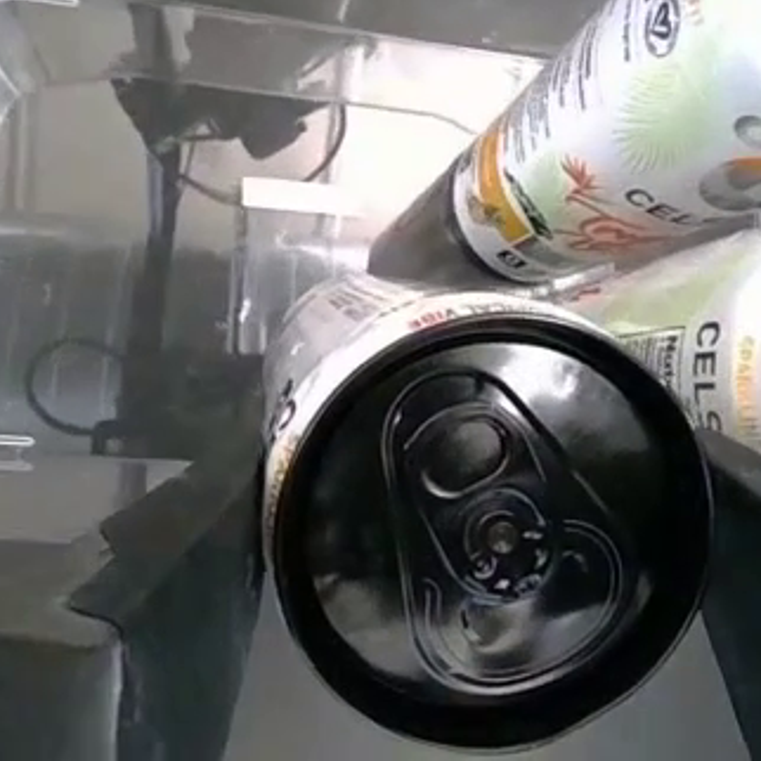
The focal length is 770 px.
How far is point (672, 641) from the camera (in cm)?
8.8
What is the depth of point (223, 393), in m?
0.246
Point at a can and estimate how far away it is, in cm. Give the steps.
Position in the image: (485, 476)
Edges: (265, 509), (710, 516)
Span in pixels = sqrt((710 - 265)**2 + (516 - 509)**2) = 445 px
True span ~ 5.1 cm
Depth = focal length * true span / span in pixels = 770 * 5.1 / 445 = 8.8 cm
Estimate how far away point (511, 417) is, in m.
0.088
